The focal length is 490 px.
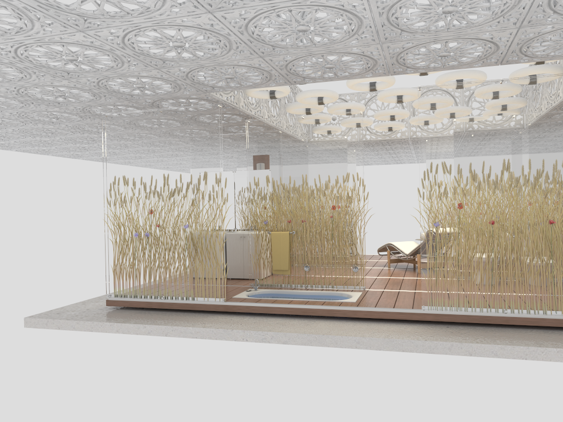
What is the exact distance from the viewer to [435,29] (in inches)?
170

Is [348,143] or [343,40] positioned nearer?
[343,40]

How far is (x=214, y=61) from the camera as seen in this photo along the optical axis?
16.8ft

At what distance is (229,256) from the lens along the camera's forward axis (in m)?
8.45

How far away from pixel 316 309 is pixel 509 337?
217 centimetres

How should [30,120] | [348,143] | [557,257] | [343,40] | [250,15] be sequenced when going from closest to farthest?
[250,15], [343,40], [557,257], [348,143], [30,120]

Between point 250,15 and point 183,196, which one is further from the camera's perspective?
point 183,196

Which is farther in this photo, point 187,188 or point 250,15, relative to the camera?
point 187,188

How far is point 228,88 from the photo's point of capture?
20.7ft

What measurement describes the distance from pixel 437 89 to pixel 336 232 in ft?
8.38

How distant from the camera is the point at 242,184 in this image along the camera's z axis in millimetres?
8942

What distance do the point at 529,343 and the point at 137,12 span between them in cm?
472

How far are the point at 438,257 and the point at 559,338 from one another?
4.71 feet

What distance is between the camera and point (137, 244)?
675 cm

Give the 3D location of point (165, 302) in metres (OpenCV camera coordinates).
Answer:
(-1.58, 1.25, 6.66)

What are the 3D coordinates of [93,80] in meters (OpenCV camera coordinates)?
(-2.23, -1.55, 5.80)

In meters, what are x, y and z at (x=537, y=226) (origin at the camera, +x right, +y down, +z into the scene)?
(2.79, 0.17, 5.31)

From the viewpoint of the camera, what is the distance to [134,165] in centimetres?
675

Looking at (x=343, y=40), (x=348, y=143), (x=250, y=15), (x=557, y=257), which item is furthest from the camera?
(x=348, y=143)

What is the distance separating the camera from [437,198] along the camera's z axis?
5604 millimetres

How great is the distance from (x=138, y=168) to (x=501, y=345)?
4954 millimetres

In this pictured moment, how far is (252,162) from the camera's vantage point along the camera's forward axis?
757 cm

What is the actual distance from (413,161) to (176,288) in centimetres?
1322
